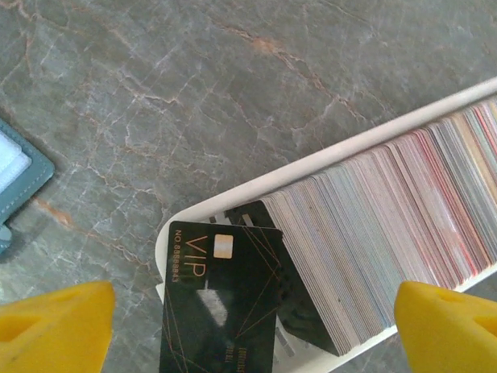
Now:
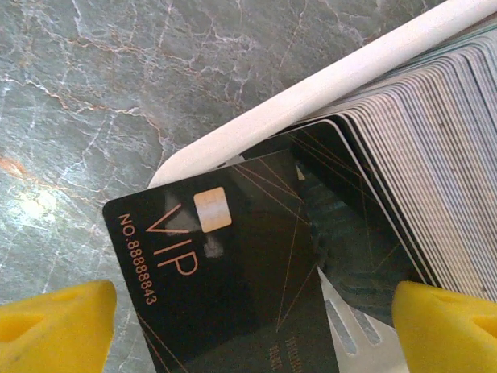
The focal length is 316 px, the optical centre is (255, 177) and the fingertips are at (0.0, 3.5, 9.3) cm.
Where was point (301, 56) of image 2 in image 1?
[253, 169]
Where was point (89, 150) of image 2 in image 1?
[115, 212]
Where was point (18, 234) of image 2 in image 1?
[52, 264]
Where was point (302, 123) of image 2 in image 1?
[246, 202]
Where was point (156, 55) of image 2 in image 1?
[168, 160]
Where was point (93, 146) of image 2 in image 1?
[119, 209]
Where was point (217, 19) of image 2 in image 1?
[206, 145]
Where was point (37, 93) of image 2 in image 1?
[92, 174]
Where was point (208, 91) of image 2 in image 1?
[196, 183]
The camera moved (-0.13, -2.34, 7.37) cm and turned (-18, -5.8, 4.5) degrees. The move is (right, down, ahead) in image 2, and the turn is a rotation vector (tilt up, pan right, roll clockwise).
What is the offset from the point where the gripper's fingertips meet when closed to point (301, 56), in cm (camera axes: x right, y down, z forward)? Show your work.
Match in image 1: (253, 169)
Lens distortion: small
With the camera's turn undone = (253, 169) rotated by (18, 5.8, -4.5) degrees = (281, 64)
Disparity in x = 281 - 301 = -20 px
Pixels from centre = 281 - 255 = 26 px
Depth = (focal length * move right - pixels from centre * move ahead) / disparity = (316 * (-0.13) - 26 * 7.37) / (-20) = (-41.08 - 191.62) / (-20) = -232.7 / (-20) = 11.6 cm
Right of the camera = (x - centre x) * depth / focal length = (301 - 255) * 11.6 / 316 = 1.7 cm
Down from the camera = (y - centre y) * depth / focal length = (56 - 177) * 11.6 / 316 = -4.4 cm
Offset = (right, down, depth) - fingertips = (1.7, -4.4, 11.6) - (0.0, 3.5, 9.3) = (1.7, -7.9, 2.3) cm
Between the fingers? no
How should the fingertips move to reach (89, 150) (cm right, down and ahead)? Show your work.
Match in image 1: (115, 212)
Lens distortion: small
With the camera's turn undone = (115, 212) rotated by (18, 5.8, -4.5) degrees = (150, 122)
Disparity in x = 150 - 89 = 61 px
Pixels from centre = 150 - 255 = -105 px
Depth = (focal length * move right - pixels from centre * move ahead) / disparity = (316 * (-0.13) - (-105) * 7.37) / 61 = (-41.08 - (-773.85)) / 61 = 732.77 / 61 = 12.0 cm
Right of the camera = (x - centre x) * depth / focal length = (89 - 255) * 12.0 / 316 = -6.3 cm
Down from the camera = (y - centre y) * depth / focal length = (150 - 177) * 12.0 / 316 = -1.0 cm
Offset = (right, down, depth) - fingertips = (-6.3, -1.0, 12.0) - (0.0, 3.5, 9.3) = (-6.3, -4.5, 2.7) cm
Between the fingers? no
